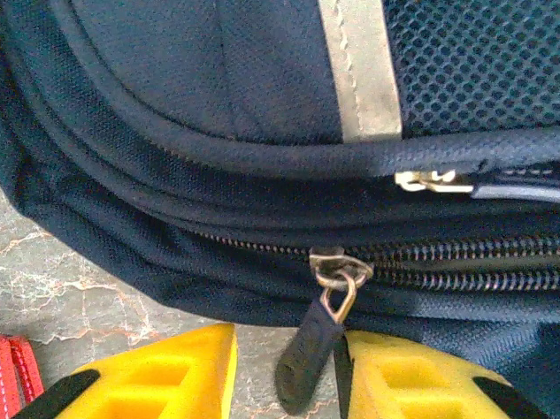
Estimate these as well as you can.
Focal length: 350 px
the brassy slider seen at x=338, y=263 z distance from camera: 7.8 cm
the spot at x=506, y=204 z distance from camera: 7.0 cm
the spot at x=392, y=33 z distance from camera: 6.2 cm
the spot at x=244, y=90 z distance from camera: 7.0 cm
